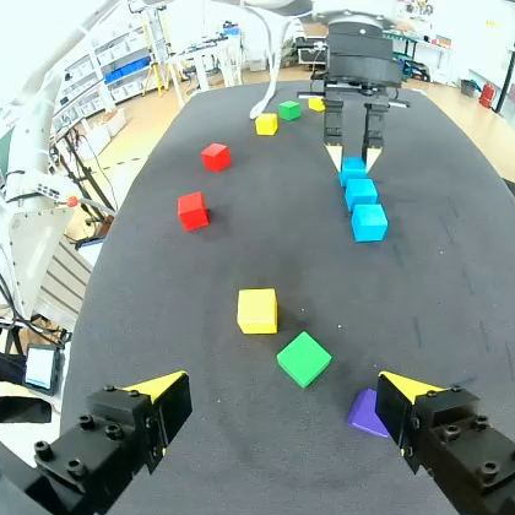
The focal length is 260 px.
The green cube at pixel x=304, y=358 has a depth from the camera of 18.8 centimeters.
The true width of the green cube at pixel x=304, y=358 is 3.1 centimeters.
